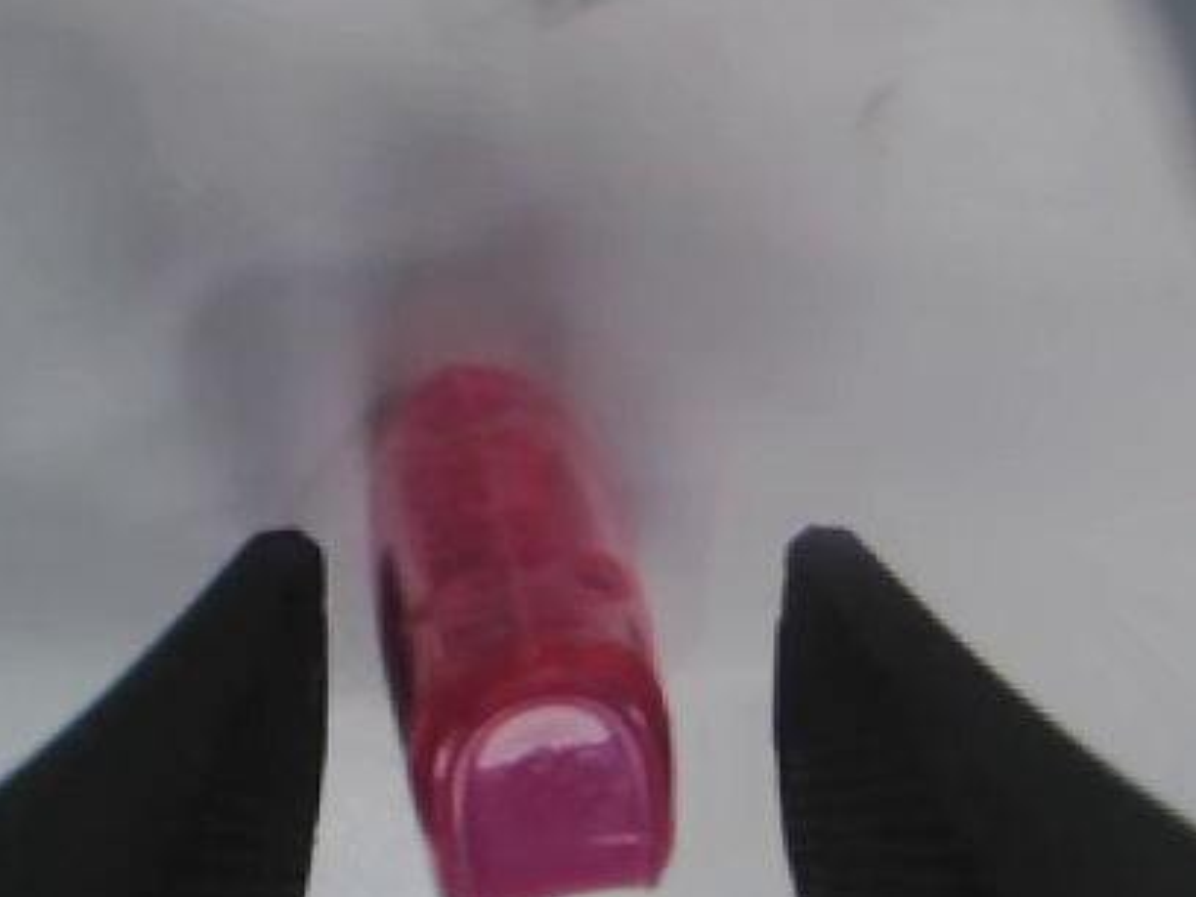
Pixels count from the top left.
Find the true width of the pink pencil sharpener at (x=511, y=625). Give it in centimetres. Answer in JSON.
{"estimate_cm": 2.0}
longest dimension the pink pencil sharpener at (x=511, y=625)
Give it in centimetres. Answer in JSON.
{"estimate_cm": 4.2}
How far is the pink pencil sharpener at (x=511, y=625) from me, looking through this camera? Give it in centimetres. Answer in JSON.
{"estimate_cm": 9.9}
